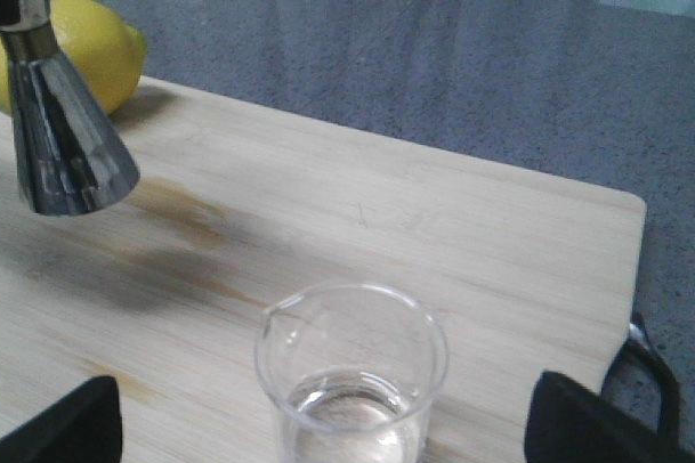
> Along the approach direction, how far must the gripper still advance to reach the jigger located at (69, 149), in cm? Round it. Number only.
9
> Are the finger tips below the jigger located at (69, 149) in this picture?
yes
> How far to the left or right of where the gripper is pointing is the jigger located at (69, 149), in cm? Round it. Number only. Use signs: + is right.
-9
